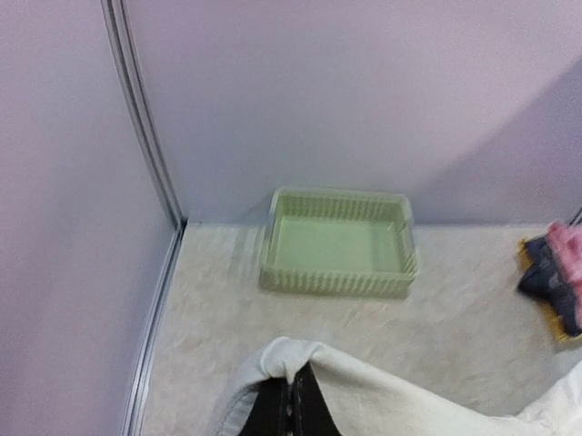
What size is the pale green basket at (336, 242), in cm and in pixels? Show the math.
True size: about 29.5 cm
Edges: (264, 238), (414, 247)
Size in pixels = sqrt((414 - 264)^2 + (247 - 238)^2) = 150 px
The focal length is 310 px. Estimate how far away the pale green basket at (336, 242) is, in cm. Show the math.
Distance = focal length * true size / size in pixels = 310 * 29.5 / 150 = 61.0 cm
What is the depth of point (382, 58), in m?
0.454
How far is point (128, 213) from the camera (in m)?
0.527
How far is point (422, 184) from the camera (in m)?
0.647
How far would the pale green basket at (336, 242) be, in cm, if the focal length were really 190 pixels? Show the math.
Distance = focal length * true size / size in pixels = 190 * 29.5 / 150 = 37.4 cm
